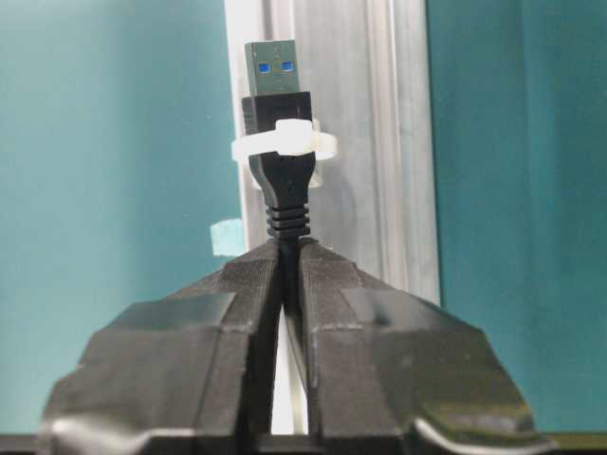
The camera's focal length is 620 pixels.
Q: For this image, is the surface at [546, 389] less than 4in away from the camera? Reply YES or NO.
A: NO.
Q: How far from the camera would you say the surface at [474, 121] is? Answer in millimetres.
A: 217mm.
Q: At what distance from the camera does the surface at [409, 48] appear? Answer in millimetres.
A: 189mm.
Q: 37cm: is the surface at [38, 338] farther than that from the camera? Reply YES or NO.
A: NO.
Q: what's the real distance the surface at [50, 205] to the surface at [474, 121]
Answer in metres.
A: 0.149m.
